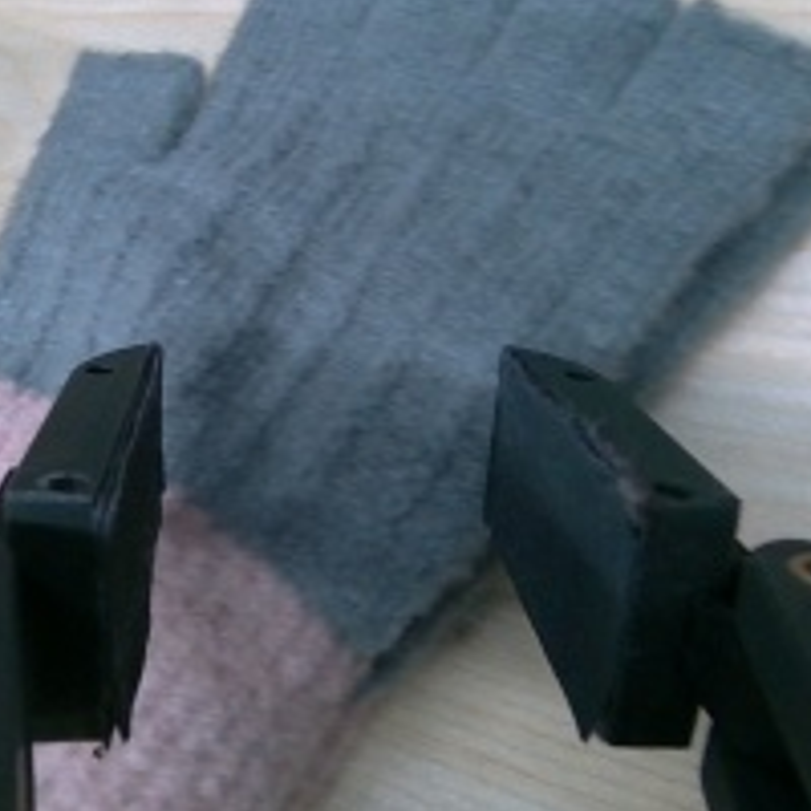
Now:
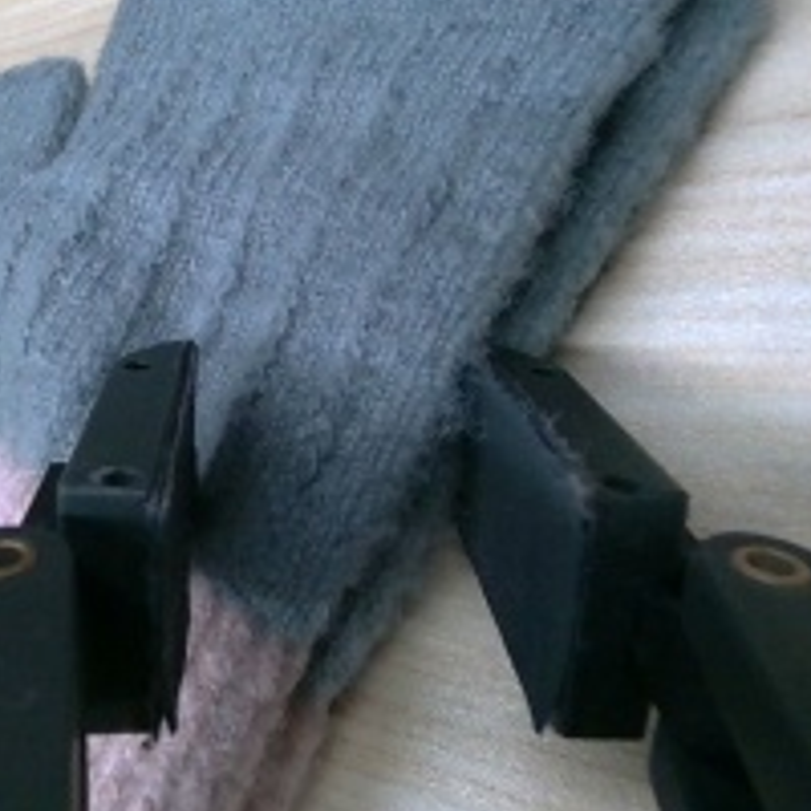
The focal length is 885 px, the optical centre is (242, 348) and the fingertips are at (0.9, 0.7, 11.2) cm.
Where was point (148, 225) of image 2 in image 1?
[266, 246]
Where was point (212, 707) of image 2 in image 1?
[286, 703]
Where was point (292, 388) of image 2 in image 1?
[393, 433]
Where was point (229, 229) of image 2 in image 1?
[346, 271]
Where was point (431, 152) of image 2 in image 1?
[551, 250]
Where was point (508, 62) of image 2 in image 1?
[632, 186]
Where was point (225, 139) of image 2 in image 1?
[350, 185]
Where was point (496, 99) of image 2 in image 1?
[617, 217]
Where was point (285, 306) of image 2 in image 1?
[397, 358]
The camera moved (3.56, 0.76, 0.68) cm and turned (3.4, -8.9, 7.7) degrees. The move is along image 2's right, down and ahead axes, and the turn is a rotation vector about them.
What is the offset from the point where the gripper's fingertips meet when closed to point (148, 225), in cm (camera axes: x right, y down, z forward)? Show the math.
Match in image 1: (266, 246)
Lens distortion: small
Corrected for the turn = (266, 246) rotated by (-3.4, 8.9, -7.7) degrees = (394, 286)
Parallax in x = 394 - 148 = 246 px
Pixels from centre = 394 - 242 = 152 px
Depth = (focal length · move right - pixels from centre · move ahead) / parallax = (885 · 3.56 - 152 · 0.68) / 246 = (3150.6 - 103.36) / 246 = 3047.24 / 246 = 12.4 cm
Right of the camera = (x - centre x) · depth / focal length = (148 - 242) · 12.4 / 885 = -1.3 cm
Down from the camera = (y - centre y) · depth / focal length = (225 - 348) · 12.4 / 885 = -1.7 cm
From the fingertips = (right, down, depth) - fingertips = (-1.3, -1.7, 12.4) - (0.9, 0.7, 11.2) = (-2.2, -2.4, 1.2) cm
If I closed now, would that point be between the fingertips? no
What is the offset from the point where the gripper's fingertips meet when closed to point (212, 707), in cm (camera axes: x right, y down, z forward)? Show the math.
Match in image 1: (286, 703)
Lens distortion: small
Corrected for the turn = (286, 703) rotated by (-3.4, 8.9, -7.7) degrees = (483, 756)
Parallax in x = 483 - 212 = 271 px
Pixels from centre = 483 - 242 = 241 px
Depth = (focal length · move right - pixels from centre · move ahead) / parallax = (885 · 3.56 - 241 · 0.68) / 271 = (3150.6 - 163.88) / 271 = 2986.72 / 271 = 11.0 cm
Right of the camera = (x - centre x) · depth / focal length = (212 - 242) · 11.0 / 885 = -0.4 cm
Down from the camera = (y - centre y) · depth / focal length = (707 - 348) · 11.0 / 885 = 4.5 cm
From the fingertips = (right, down, depth) - fingertips = (-0.4, 4.5, 11.0) - (0.9, 0.7, 11.2) = (-1.3, 3.8, -0.2) cm
If I closed now, would that point be between the fingertips? no
